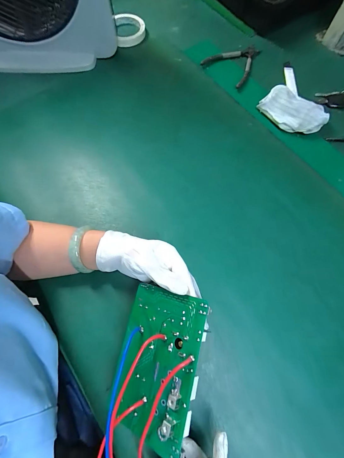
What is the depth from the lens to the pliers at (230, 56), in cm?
53.1
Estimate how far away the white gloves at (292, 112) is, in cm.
47.1
